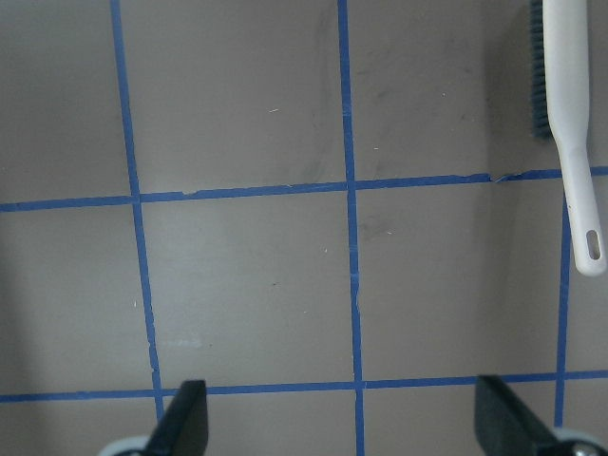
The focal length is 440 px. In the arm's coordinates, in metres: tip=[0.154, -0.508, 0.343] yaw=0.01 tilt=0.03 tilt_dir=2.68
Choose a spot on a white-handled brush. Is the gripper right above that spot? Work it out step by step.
White-handled brush: pixel (566, 114)
Going straight down, the gripper lands at: (326, 252)
Offset right in the image ≈ 0.233 m
Offset up in the image ≈ 0.138 m
Image right, in the arm's axes = (cos(yaw), sin(yaw)) = (cos(0.01), sin(0.01)) = (1.000, 0.010)
Image up, in the arm's axes = (-sin(yaw), cos(yaw)) = (-0.010, 1.000)
Move = offset right × image right + offset up × image up = 0.233 × (1.000, 0.010) + 0.138 × (-0.010, 1.000) = (0.232, 0.140) m
Goal = tip + move = (0.154, -0.508) + (0.232, 0.140) = (0.386, -0.368) m
Distance to move = √(0.232² + 0.140²) = 0.271 m
Lined up (within 0.02 m)? 0.271 ≥ 0.02, so no
